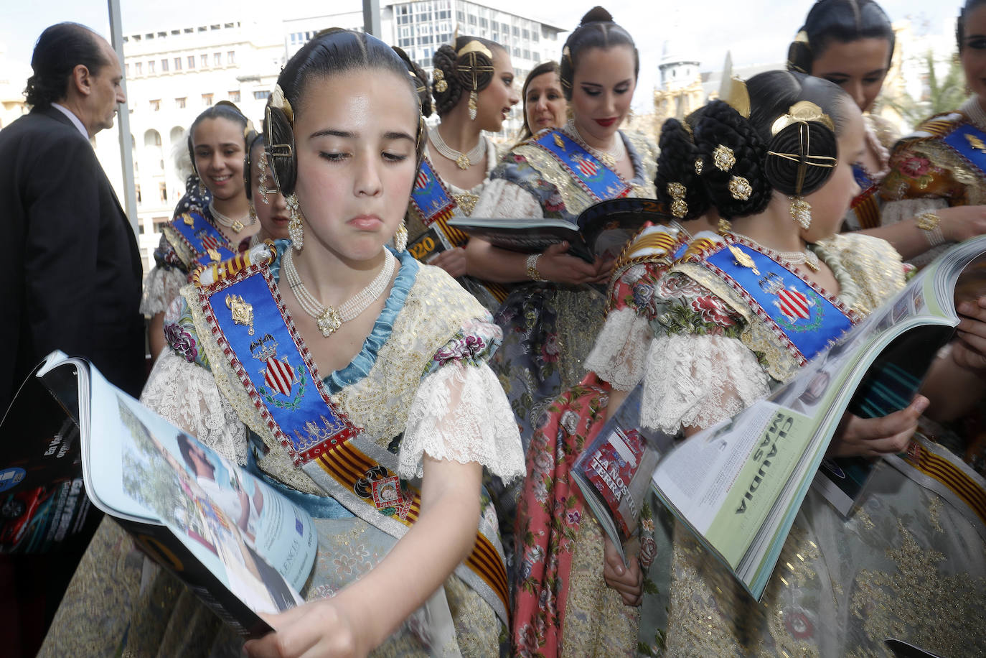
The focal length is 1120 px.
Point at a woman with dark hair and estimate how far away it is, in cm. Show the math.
Location: (564, 193)
Edges: (526, 442), (608, 13)
Apparent size = √((608 − 526)² + (442 − 13)²) = 437 px
Real size ≈ 84.7 cm
Distance = focal length × real size / apparent size = 1120 × 84.7 / 437 = 217.1 cm
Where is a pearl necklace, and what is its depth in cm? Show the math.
Location: (347, 307)
Edges: (296, 298), (385, 289)
Apparent size = √((385 − 296)² + (298 − 289)²) = 89 px
Real size ≈ 10.9 cm
Distance = focal length × real size / apparent size = 1120 × 10.9 / 89 = 137.2 cm
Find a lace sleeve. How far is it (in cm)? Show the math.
Location: (699, 381)
Edges: (644, 393), (762, 368)
Apparent size = √((762 − 644)² + (393 − 368)²) = 121 px
Real size ≈ 14.8 cm
Distance = focal length × real size / apparent size = 1120 × 14.8 / 121 = 137.0 cm
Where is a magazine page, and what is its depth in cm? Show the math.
Location: (197, 501)
Edges: (92, 418), (303, 582)
Apparent size = √((303 − 92)² + (582 − 418)²) = 267 px
Real size ≈ 23.7 cm
Distance = focal length × real size / apparent size = 1120 × 23.7 / 267 = 99.4 cm
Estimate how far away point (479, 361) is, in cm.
128.2
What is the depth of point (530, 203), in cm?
214.8
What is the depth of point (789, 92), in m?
1.443
